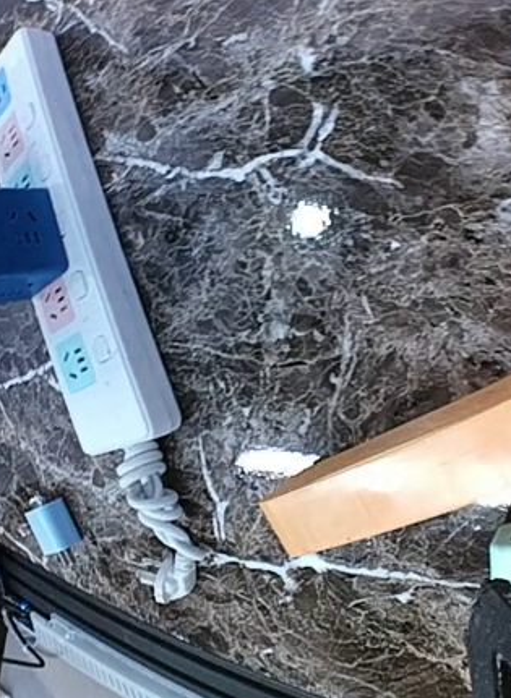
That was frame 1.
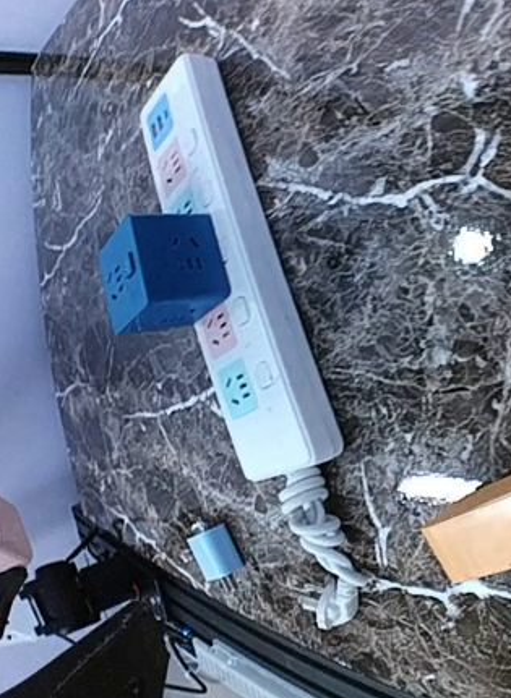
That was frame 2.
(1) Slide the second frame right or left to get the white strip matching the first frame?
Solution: Left
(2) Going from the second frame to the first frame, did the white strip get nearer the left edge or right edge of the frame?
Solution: Left edge
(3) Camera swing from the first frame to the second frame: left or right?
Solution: Left
